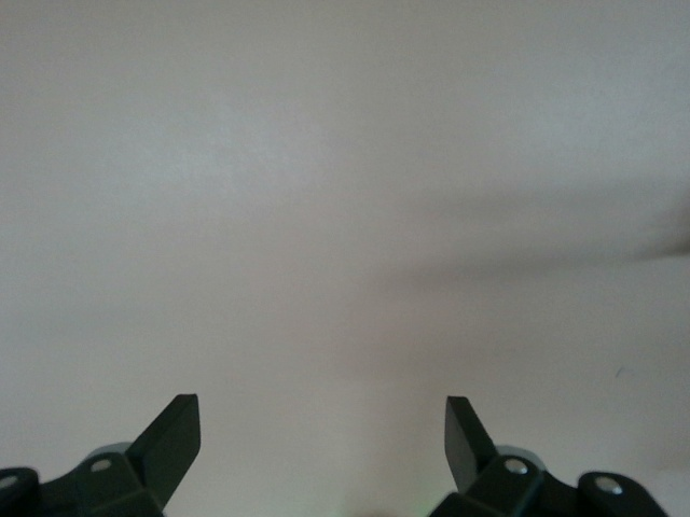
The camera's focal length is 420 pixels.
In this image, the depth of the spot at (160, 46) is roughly 54.4 centimetres.
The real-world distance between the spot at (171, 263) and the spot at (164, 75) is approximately 25.5 centimetres.
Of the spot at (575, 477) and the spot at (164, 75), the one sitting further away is the spot at (575, 477).
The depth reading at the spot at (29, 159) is 57.9 centimetres.
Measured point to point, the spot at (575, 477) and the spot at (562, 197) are 44.1 centimetres apart.
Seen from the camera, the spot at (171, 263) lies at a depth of 60.4 centimetres.
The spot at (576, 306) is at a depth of 59.8 centimetres.
